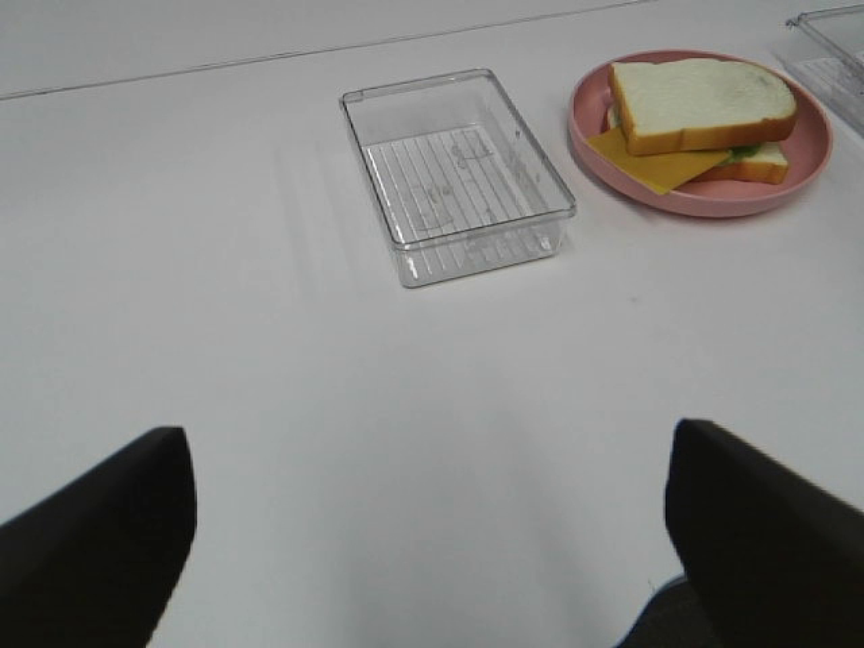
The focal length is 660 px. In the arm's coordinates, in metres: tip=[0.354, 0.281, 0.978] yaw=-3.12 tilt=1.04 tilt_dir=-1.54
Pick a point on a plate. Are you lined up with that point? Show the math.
Plate: pixel (716, 199)
Where the gripper would land if it went straight down: below the image
Error right in the image: about 0.213 m
Error up in the image: about 0.312 m
Image right, in the arm's axes = (cos(yaw), sin(yaw)) = (cos(-3.12), sin(-3.12)) = (-1.000, -0.022)
Image up, in the arm's axes = (-sin(yaw), cos(yaw)) = (0.022, -1.000)
Move = error right * image right + error up * image up = 0.213 * (-1.000, -0.022) + 0.312 * (0.022, -1.000) = (-0.206, -0.317) m
Goal = tip + move = (0.354, 0.281) + (-0.206, -0.317) = (0.148, -0.036) m
Length of the move = sqrt((-0.206)^2 + (-0.317)^2) = 0.378 m
Lined up (within 0.02 m)? 0.378 >= 0.02, so no
